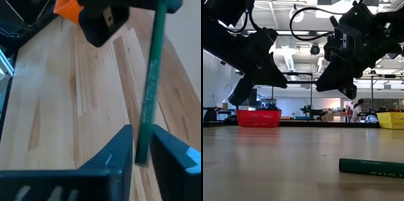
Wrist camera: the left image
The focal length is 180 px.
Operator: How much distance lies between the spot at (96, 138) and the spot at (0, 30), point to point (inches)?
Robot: 18.2 inches
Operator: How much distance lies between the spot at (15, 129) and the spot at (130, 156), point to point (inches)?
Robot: 14.9 inches
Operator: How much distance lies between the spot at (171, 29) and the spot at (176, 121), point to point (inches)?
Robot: 5.3 inches
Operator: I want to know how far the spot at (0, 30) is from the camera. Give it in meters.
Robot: 0.539 meters
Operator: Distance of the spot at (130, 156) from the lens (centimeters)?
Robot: 7.8 centimeters
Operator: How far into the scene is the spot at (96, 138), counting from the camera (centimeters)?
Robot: 25.4 centimeters
